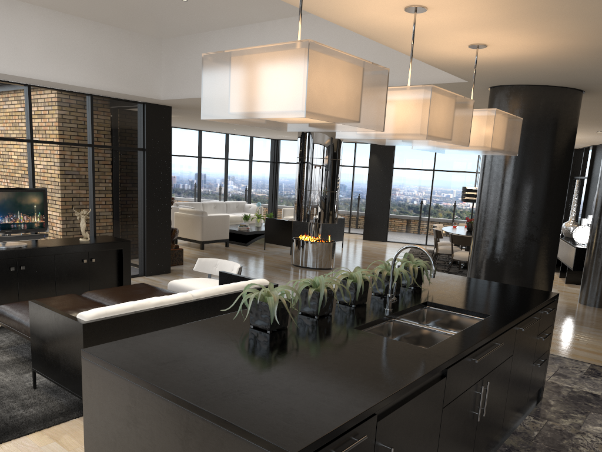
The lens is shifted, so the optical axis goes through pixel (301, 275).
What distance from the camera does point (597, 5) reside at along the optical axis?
2.55 metres

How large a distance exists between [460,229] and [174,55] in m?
6.93

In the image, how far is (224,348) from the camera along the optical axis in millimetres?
2308

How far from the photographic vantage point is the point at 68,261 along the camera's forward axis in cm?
681

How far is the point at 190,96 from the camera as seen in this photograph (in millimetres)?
7142

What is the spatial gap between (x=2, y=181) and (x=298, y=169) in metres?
4.98

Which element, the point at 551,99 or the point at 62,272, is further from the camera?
the point at 62,272

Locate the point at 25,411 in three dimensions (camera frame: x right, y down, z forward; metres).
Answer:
(-2.02, 0.99, 3.81)

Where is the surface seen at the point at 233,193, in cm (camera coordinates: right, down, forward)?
(-200, -242, 1525)

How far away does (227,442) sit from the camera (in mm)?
1671

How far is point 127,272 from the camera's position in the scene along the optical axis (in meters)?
7.44

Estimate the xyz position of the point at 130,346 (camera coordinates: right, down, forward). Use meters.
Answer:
(-0.74, 0.31, 2.26)

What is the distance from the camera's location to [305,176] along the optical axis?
9698 mm

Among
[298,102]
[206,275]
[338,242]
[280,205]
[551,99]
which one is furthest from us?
[280,205]

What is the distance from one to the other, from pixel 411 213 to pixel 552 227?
9357 mm

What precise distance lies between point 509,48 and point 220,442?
10.5 ft

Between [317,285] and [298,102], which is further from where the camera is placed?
[317,285]

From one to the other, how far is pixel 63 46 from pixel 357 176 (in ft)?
34.3

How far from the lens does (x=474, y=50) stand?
3.60 metres

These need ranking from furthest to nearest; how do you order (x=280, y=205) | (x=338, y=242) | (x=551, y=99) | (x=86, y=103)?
(x=280, y=205) > (x=338, y=242) > (x=86, y=103) > (x=551, y=99)

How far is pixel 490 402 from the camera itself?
9.69 feet

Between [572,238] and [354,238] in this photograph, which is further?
[354,238]

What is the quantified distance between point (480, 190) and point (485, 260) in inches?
27.4
